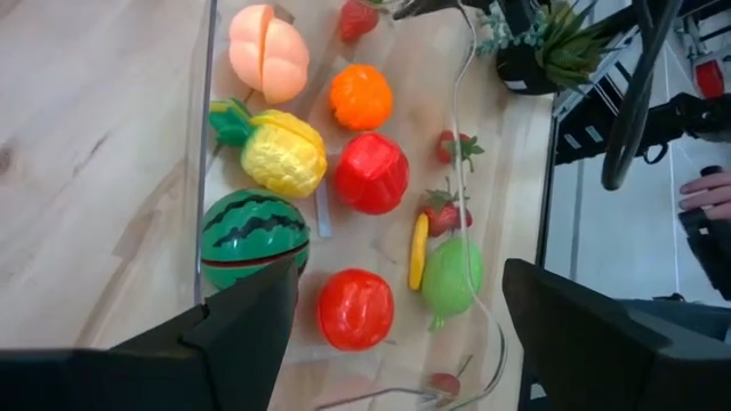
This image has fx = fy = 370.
(1) Q: in the gripper frame, how should the end effector translate to align with the red strawberry at 361,24?
Solution: left: 2 centimetres, then up: 10 centimetres
(2) How far should the end effector advance along its axis to be level with the red strawberry at 361,24?
Solution: 25 centimetres
(3) What forward advance puts the fingertips level with the watermelon at 255,226?
Solution: 8 centimetres
(4) sideways move needed to align with the watermelon at 255,226?
Solution: left: 7 centimetres
